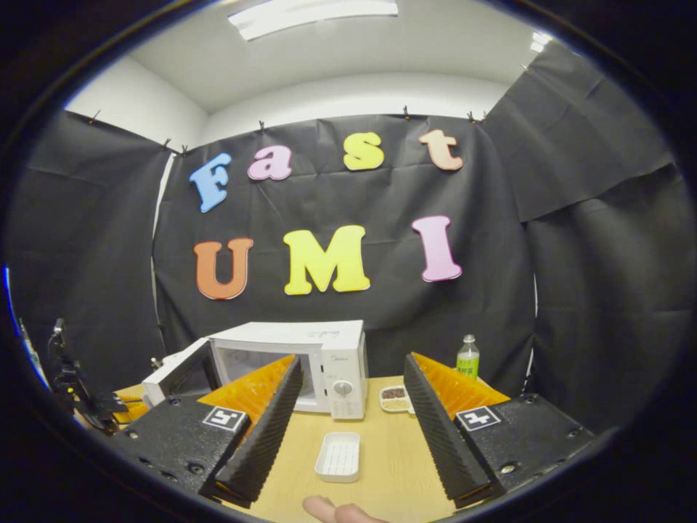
Q1. how far is it the green bottle at (468,357) to the white box-shaped microwave oven at (314,362)
Report lengths in cm. Tell me briefly.
A1. ~39.2 centimetres

Q2. The green bottle at (468,357) — depth? Report lengths in cm. Answer in a sentence.
A2. I'd estimate 49.3 centimetres.

Q3. Which is at less depth: pixel (210,402) or the white box-shaped microwave oven at (314,362)? Tell me briefly.
A3. Looks like pixel (210,402).

Q4. Okay, pixel (194,324) versus pixel (187,134): which one's closer to the camera? Answer in a sentence.
A4. I'd say pixel (194,324).

Q5. Let me know the depth of pixel (436,128). Report lengths in cm. Tell me briefly.
A5. 94.4 centimetres or so.

